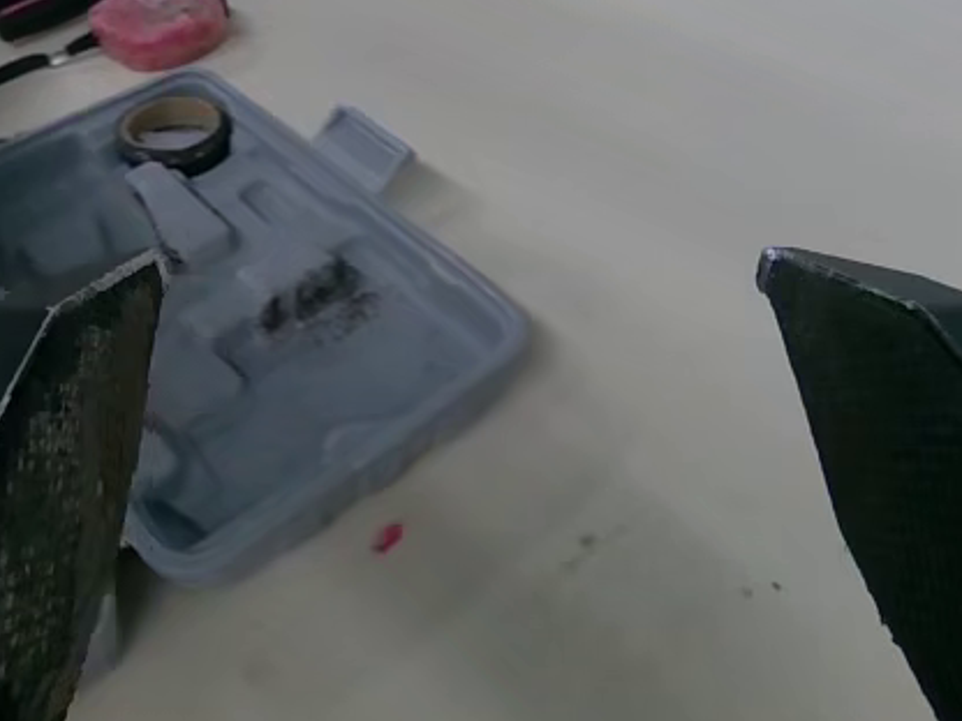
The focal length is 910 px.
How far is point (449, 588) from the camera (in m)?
0.212
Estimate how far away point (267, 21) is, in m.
0.431
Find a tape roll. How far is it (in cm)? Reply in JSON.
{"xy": [181, 132], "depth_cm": 34.9}
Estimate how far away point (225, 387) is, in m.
0.251
